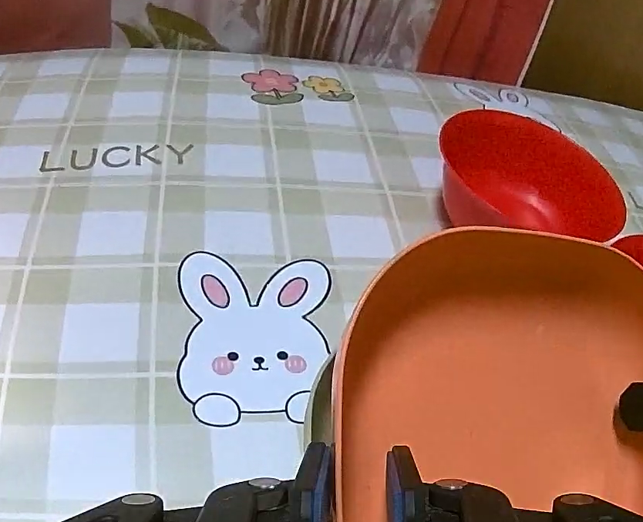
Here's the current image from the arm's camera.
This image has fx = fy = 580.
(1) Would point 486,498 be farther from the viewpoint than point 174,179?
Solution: no
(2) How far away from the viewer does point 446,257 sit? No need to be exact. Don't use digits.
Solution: nineteen centimetres
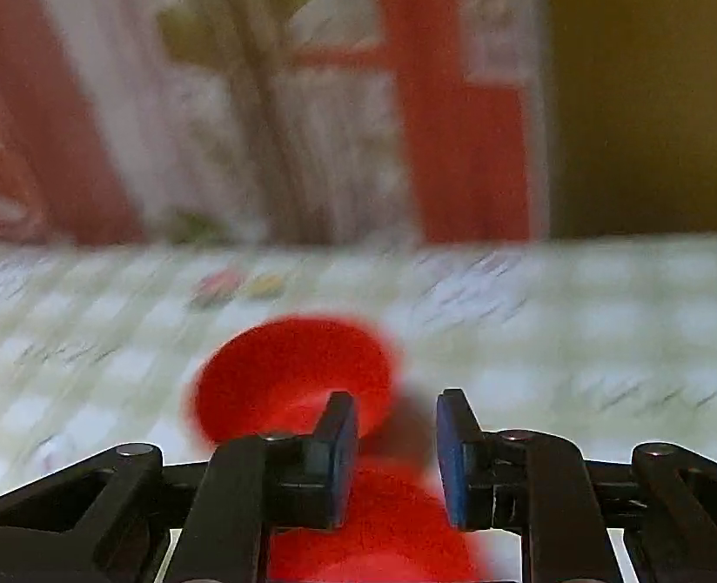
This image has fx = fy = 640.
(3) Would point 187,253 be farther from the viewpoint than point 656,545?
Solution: yes
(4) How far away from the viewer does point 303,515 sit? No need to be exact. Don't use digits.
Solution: nine centimetres
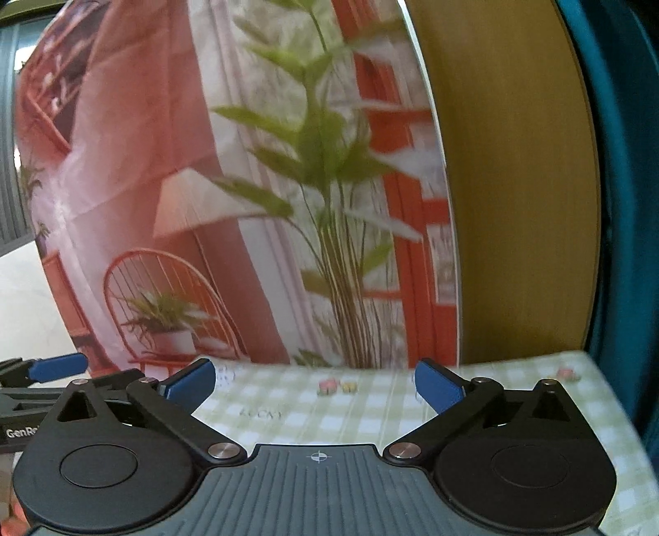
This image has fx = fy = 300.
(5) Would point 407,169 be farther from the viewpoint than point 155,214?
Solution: no
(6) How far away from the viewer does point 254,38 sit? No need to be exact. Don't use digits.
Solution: forty-two centimetres
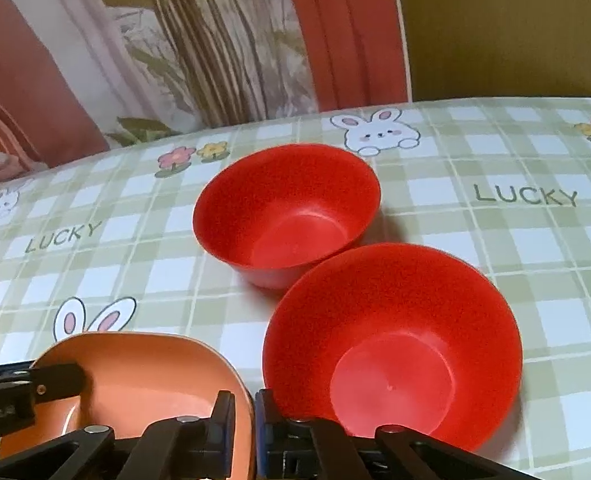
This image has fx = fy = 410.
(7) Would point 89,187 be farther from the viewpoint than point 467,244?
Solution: yes
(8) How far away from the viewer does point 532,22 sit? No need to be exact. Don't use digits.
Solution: forty centimetres
